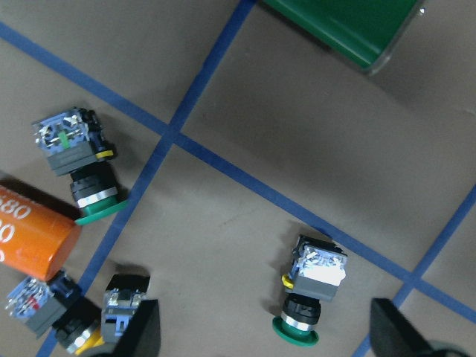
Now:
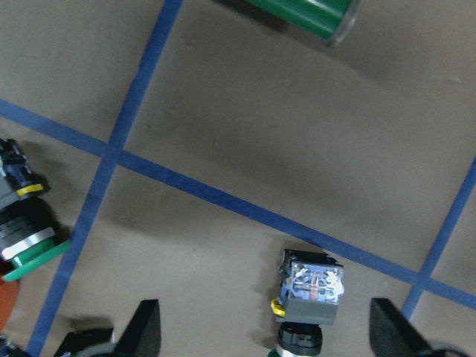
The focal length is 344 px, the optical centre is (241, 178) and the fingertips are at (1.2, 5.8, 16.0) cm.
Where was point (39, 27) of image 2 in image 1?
[126, 20]
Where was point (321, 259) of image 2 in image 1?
[330, 247]
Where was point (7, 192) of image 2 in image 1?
[89, 154]
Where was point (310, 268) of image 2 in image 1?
[319, 253]
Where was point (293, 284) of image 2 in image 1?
[304, 263]
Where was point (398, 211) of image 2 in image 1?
[402, 217]
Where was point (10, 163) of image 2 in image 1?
[91, 130]
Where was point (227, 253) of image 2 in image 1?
[252, 231]
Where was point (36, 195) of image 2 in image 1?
[107, 159]
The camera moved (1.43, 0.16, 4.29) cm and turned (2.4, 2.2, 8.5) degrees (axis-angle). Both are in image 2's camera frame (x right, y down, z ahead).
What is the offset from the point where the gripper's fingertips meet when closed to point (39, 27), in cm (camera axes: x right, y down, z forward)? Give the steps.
Same point in image 1: (126, 20)
Lens distortion: small
Corrected for the turn = (126, 20) rotated by (-2.4, -2.2, -8.5) degrees = (92, 54)
Disparity in x = 92 − 39 = 53 px
Pixels from centre = 92 − 241 = -149 px
Depth = (focal length × move right − pixels from centre × move ahead) ÷ disparity = (344 × 1.43 − (-149) × 4.29) ÷ 53 = (491.92 − (-639.21)) ÷ 53 = 1131.13 ÷ 53 = 21.3 cm
Right of the camera = (x − centre x) × depth ÷ focal length = (39 − 241) × 21.3 ÷ 344 = -12.5 cm
Down from the camera = (y − centre y) × depth ÷ focal length = (27 − 178) × 21.3 ÷ 344 = -9.3 cm
From the fingertips = (right, down, depth) − fingertips = (-12.5, -9.3, 21.3) − (1.2, 5.8, 16.0) = (-13.7, -15.1, 5.3) cm
Between the fingers? no
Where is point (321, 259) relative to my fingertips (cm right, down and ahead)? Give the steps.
Same point in image 1: (330, 247)
Lens distortion: small
Corrected for the turn = (330, 247) rotated by (-2.4, -2.2, -8.5) degrees = (327, 248)
Disparity in y = 248 − 259 = -11 px
Pixels from centre = 248 − 178 = 70 px
Depth = (focal length × move down − pixels from centre × move ahead) ÷ disparity = (344 × 0.16 − 70 × 4.29) ÷ (-11) = (55.04 − 300.3) ÷ (-11) = -245.26 ÷ (-11) = 22.3 cm
Right of the camera = (x − centre x) × depth ÷ focal length = (321 − 241) × 22.3 ÷ 344 = 5.2 cm
Down from the camera = (y − centre y) × depth ÷ focal length = (259 − 178) × 22.3 ÷ 344 = 5.3 cm
From the fingertips = (right, down, depth) − fingertips = (5.2, 5.3, 22.3) − (1.2, 5.8, 16.0) = (4.0, -0.5, 6.3) cm
Between the fingers? no
